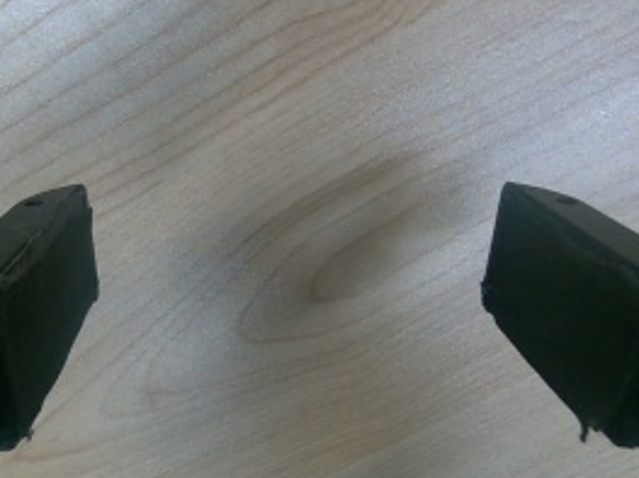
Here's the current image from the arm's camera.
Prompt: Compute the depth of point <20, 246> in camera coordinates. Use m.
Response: I'd estimate 0.075 m.

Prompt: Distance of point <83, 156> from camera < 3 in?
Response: nope

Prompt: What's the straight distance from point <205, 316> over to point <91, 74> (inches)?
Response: roughly 2.7 in

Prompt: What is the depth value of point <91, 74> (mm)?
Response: Somewhere near 121 mm.

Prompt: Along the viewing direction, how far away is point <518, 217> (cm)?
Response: 9.8 cm, roughly.

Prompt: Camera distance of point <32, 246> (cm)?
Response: I'd say 7.6 cm.

